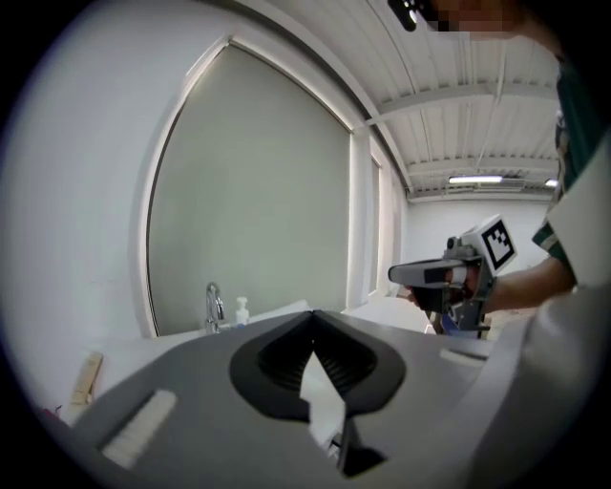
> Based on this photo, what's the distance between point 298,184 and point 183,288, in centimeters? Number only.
88.2
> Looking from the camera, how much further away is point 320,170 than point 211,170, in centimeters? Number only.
54.9
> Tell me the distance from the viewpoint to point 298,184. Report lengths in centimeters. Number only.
94.4
